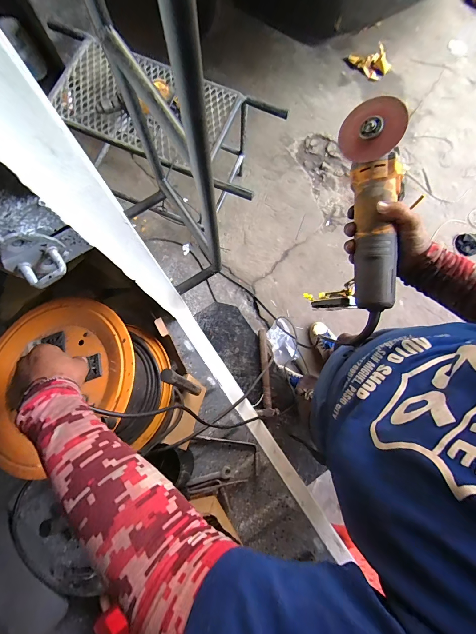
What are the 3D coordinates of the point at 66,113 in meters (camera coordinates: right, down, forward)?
(-0.650, -0.773, 1.081)

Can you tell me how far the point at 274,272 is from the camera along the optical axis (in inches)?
58.28

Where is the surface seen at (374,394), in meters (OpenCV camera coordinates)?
(0.157, 0.089, 0.327)

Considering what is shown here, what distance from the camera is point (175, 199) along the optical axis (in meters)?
0.734

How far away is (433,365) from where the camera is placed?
1.020 ft

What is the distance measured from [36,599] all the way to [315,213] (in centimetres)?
167.7

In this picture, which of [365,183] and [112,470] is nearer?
[112,470]

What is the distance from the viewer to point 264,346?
1.004 meters

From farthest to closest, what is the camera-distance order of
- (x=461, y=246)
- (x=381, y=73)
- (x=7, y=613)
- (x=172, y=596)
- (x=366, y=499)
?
(x=381, y=73) → (x=461, y=246) → (x=7, y=613) → (x=366, y=499) → (x=172, y=596)

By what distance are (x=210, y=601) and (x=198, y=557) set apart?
28mm

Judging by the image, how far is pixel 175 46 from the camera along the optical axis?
230 millimetres

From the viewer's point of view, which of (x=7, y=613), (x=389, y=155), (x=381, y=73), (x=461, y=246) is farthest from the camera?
(x=381, y=73)

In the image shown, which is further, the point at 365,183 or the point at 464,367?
the point at 365,183

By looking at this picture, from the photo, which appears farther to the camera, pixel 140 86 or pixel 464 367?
pixel 140 86

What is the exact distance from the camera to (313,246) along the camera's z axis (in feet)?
4.974

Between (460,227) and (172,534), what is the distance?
1.878 m

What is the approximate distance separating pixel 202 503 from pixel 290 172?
1.576 m

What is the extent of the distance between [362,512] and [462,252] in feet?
5.600

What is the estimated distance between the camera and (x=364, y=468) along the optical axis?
0.857 ft

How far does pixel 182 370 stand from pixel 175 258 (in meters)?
0.982

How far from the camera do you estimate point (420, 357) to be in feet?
1.067

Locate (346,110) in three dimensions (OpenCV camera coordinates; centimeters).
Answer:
(63.8, -122.0, 168.2)

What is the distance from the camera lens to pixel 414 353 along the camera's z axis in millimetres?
336
